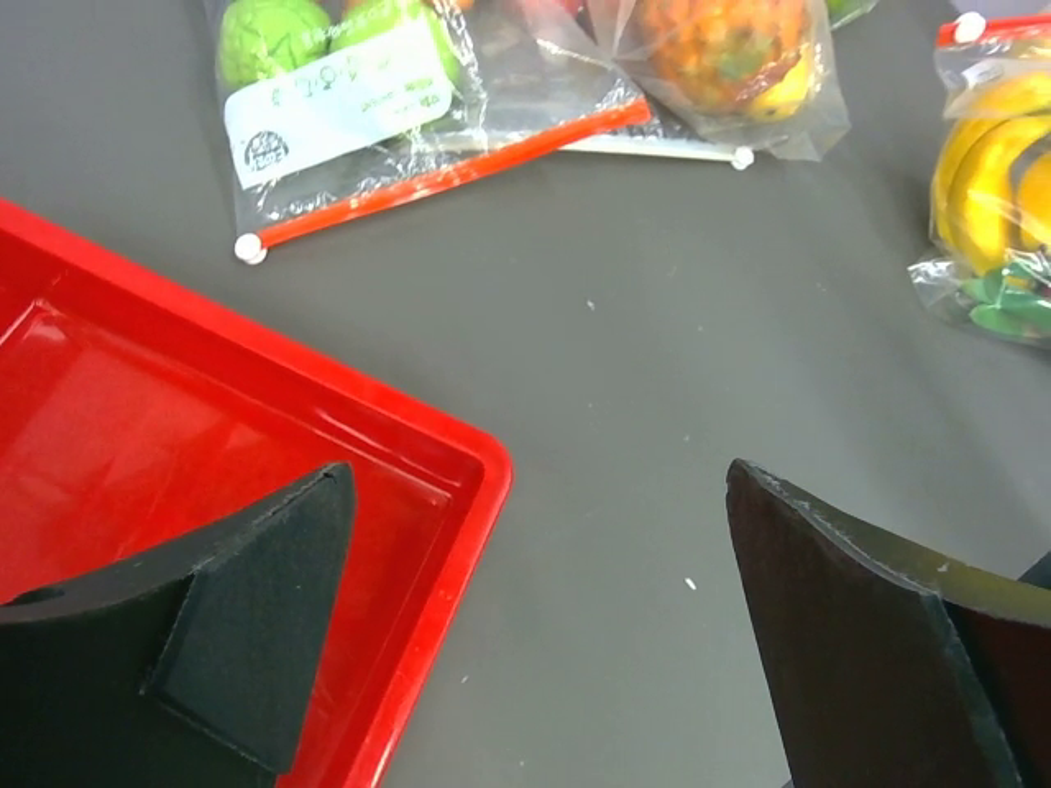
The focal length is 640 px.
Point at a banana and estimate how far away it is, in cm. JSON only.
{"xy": [979, 212], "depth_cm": 45.9}
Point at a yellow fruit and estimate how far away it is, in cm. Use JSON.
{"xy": [779, 102], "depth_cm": 42.4}
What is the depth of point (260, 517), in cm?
10.7
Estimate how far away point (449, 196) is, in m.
0.429
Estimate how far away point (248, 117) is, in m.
0.374
